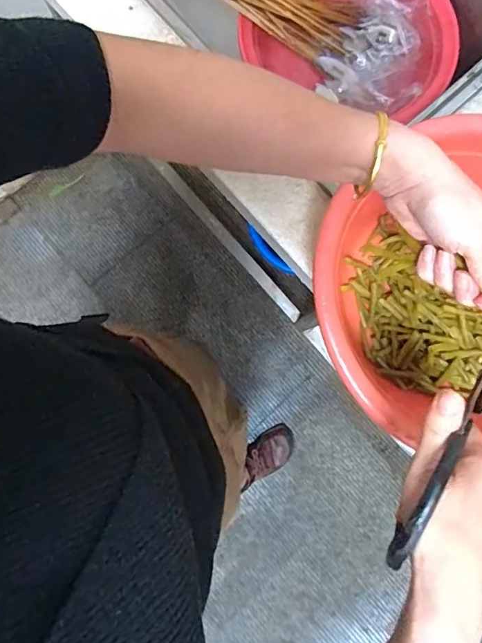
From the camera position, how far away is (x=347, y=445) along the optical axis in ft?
4.48

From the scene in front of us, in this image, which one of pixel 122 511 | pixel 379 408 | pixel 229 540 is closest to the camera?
pixel 122 511

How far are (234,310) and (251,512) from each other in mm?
534

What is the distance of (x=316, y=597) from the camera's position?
133.7 cm

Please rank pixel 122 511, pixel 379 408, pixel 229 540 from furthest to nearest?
1. pixel 229 540
2. pixel 379 408
3. pixel 122 511

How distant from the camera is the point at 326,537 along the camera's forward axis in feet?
4.43

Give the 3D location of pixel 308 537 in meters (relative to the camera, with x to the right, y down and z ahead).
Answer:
(0.184, 0.564, 1.347)

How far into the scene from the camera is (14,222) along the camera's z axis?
1.37 metres

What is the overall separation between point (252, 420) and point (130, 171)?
781 mm

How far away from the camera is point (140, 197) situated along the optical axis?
53.69 inches

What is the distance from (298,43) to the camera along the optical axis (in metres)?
0.66

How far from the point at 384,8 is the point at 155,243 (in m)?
0.88

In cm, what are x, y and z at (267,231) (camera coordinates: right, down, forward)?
(3.2, -10.8, 56.2)

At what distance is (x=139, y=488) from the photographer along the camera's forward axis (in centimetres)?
22.9

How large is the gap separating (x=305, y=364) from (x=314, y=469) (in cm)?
27.8

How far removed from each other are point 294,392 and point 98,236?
70.2cm

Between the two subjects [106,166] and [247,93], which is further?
[106,166]

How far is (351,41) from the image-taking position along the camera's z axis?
0.64m

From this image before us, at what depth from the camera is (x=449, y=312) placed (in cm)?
51.2

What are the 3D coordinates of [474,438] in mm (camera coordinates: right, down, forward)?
(157, 77, 324)

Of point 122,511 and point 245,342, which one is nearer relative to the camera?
point 122,511

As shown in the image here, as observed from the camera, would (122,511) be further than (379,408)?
No

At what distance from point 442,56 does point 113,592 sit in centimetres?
78.2
